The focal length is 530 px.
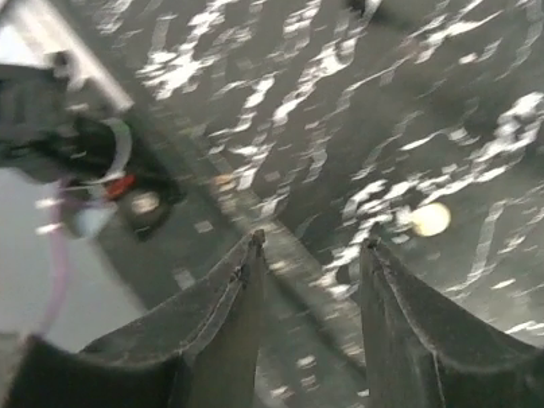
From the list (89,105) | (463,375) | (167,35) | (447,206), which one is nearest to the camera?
(463,375)

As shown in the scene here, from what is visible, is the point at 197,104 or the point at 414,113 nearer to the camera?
the point at 414,113

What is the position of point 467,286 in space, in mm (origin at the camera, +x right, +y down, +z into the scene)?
(134, 56, 353)

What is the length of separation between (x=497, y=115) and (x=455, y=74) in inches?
1.75

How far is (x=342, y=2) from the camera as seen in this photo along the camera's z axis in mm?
434

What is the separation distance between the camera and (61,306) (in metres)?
0.558

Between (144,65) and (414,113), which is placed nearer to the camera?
(414,113)

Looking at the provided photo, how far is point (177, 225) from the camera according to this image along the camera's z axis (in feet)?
1.628

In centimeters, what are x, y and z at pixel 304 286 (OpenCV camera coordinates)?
(2.7, 6.5, 42.1)

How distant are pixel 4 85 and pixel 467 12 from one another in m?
0.360

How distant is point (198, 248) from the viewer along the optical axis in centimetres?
48.1

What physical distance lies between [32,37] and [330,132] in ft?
1.430

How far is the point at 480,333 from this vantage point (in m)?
0.079

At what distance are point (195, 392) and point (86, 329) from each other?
50.6 cm

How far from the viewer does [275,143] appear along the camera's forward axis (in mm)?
450

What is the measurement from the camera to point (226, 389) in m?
0.089

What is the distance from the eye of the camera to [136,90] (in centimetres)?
54.9

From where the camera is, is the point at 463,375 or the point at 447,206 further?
the point at 447,206

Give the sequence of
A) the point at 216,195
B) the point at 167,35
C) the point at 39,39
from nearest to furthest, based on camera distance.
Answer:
the point at 216,195 < the point at 167,35 < the point at 39,39

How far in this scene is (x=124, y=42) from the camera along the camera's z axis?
1.866 feet

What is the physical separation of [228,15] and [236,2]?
1.5cm

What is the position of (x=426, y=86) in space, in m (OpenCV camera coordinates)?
(0.116, -0.089, 0.387)

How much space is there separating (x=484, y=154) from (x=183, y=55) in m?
0.306
